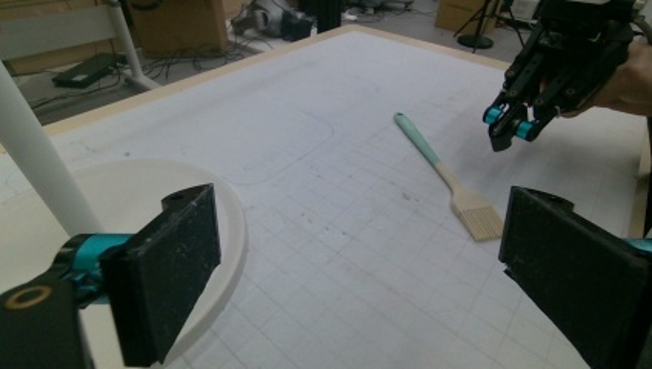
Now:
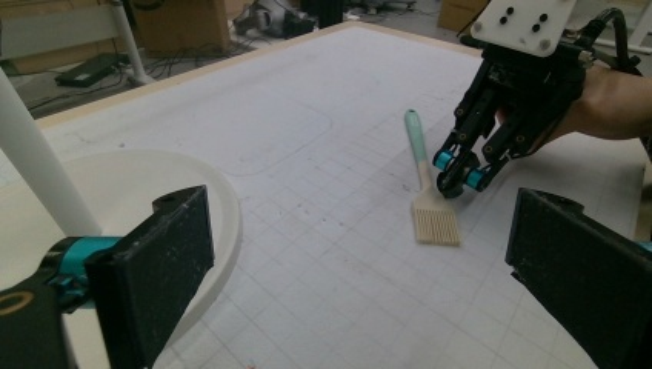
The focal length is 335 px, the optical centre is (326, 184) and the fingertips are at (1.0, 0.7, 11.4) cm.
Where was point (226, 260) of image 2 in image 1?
[233, 270]
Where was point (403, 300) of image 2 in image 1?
[404, 308]
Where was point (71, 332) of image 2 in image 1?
[86, 327]
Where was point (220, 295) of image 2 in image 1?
[228, 305]
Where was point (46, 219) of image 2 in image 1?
[56, 227]
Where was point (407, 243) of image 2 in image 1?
[408, 252]
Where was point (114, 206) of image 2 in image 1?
[122, 215]
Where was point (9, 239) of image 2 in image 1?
[21, 248]
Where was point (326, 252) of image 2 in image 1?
[330, 262]
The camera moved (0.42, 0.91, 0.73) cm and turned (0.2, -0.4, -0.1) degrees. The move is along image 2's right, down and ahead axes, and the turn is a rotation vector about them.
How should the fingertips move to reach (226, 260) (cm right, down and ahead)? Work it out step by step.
Match in image 1: (233, 270)
Lens distortion: small
With the camera's turn undone = (233, 270) rotated by (-0.2, 0.4, 0.1) degrees = (235, 271)
Disparity in y = 271 - 260 = 11 px
Pixels from centre = 271 - 184 = 87 px
Depth = (focal length · move down - pixels from centre · move ahead) / disparity = (335 · 0.91 - 87 · 0.73) / 11 = (304.85 - 63.51) / 11 = 241.34 / 11 = 21.9 cm
Right of the camera = (x - centre x) · depth / focal length = (226 - 326) · 21.9 / 335 = -6.5 cm
Down from the camera = (y - centre y) · depth / focal length = (260 - 184) · 21.9 / 335 = 5.0 cm
Offset = (right, down, depth) - fingertips = (-6.5, 5.0, 21.9) - (1.0, 0.7, 11.4) = (-7.5, 4.3, 10.5) cm
Between the fingers? no
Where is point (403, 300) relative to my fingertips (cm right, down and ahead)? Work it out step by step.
Match in image 1: (404, 308)
Lens distortion: small
With the camera's turn undone = (404, 308) rotated by (-0.2, 0.4, 0.1) degrees = (406, 310)
Disparity in y = 310 - 300 = 10 px
Pixels from centre = 310 - 184 = 126 px
Depth = (focal length · move down - pixels from centre · move ahead) / disparity = (335 · 0.91 - 126 · 0.73) / 10 = (304.85 - 91.98) / 10 = 212.87 / 10 = 21.3 cm
Right of the camera = (x - centre x) · depth / focal length = (403 - 326) · 21.3 / 335 = 4.9 cm
Down from the camera = (y - centre y) · depth / focal length = (300 - 184) · 21.3 / 335 = 7.4 cm
Offset = (right, down, depth) - fingertips = (4.9, 7.4, 21.3) - (1.0, 0.7, 11.4) = (3.9, 6.7, 9.9) cm
Between the fingers? no
